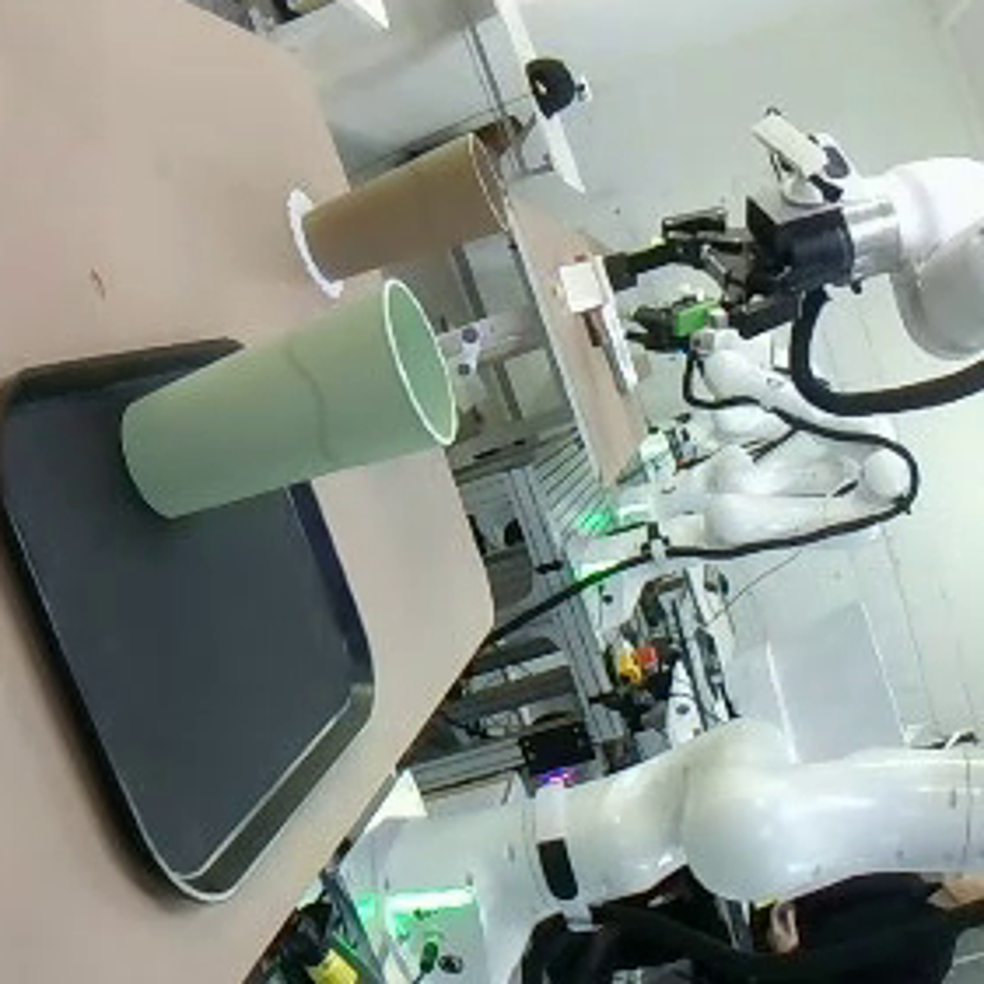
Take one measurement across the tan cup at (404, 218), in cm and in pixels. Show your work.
Physical size ~ 7.2 cm
Edge pixels: (389, 174), (418, 257)
Size in pixels = sqrt((418 - 389)**2 + (257 - 174)**2) = 88 px
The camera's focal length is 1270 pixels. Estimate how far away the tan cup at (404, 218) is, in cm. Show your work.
Depth = focal length * physical size / size in pixels = 1270 * 7.2 / 88 = 103.9 cm
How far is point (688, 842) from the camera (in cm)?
105.0
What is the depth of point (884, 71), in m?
4.676
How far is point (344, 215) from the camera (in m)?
0.987
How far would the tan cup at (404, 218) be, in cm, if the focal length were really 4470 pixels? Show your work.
Depth = focal length * physical size / size in pixels = 4470 * 7.2 / 88 = 365.7 cm
